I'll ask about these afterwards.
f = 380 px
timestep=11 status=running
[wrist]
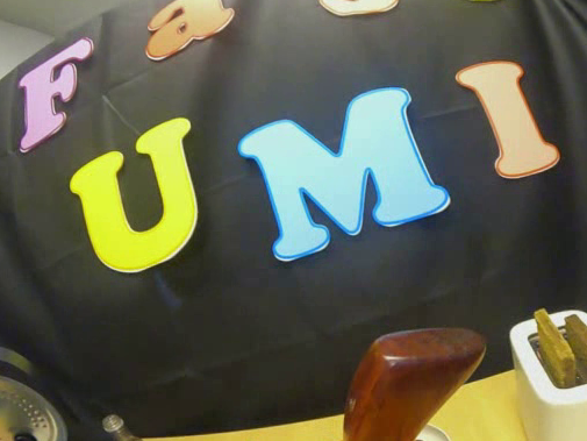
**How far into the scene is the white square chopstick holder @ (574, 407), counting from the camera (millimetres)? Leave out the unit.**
234

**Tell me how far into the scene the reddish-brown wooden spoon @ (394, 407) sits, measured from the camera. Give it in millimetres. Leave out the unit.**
77

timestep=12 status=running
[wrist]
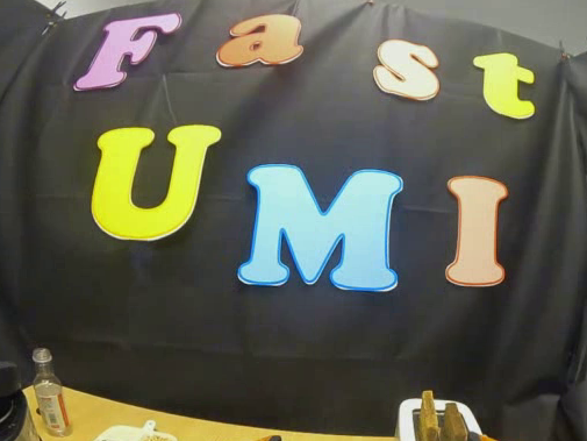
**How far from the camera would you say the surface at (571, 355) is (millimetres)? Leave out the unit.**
695

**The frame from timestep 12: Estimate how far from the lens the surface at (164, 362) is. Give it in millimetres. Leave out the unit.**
783

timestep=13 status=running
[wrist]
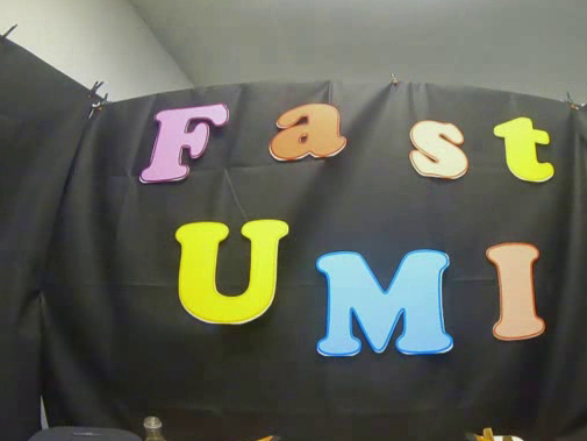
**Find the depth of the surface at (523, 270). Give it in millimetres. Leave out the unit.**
888

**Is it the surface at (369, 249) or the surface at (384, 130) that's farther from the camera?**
surface at (384, 130)

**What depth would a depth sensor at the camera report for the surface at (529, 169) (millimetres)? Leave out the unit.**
1026

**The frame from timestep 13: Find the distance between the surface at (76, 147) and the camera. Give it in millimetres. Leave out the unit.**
1324

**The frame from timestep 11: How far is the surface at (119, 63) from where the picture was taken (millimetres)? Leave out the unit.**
820

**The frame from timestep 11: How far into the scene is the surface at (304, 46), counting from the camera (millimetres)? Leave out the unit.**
745

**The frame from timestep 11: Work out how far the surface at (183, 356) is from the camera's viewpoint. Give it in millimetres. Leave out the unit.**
738

